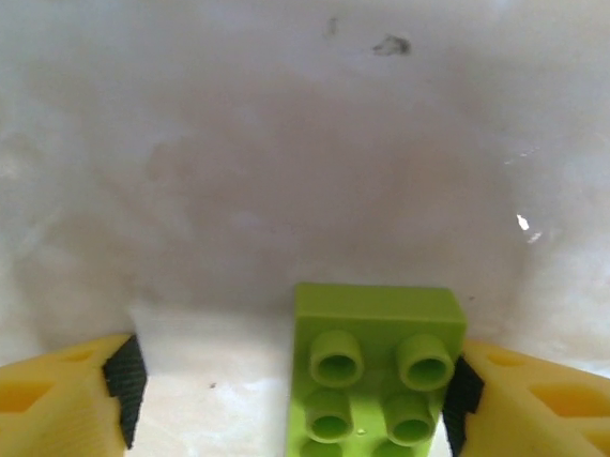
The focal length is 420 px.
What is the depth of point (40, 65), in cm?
6.6
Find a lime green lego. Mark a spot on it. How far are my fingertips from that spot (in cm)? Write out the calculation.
Where the fingertips would meet: at (290, 357), depth ≈ 9.4 cm
Lime green lego: at (378, 347), depth ≈ 7.9 cm
Ahead = object depth - fingertip depth = 7.9 - 9.4 = -1.5 cm
Right of the fingertips ≈ 1.6 cm
Down from the fingertips ≈ -0.7 cm
Distance = √(ahead² + right² + down²) = √((-1.5)² + 1.6² + (-0.7)²) = 2.3 cm
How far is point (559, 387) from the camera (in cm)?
7.0
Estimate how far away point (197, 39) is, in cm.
6.3
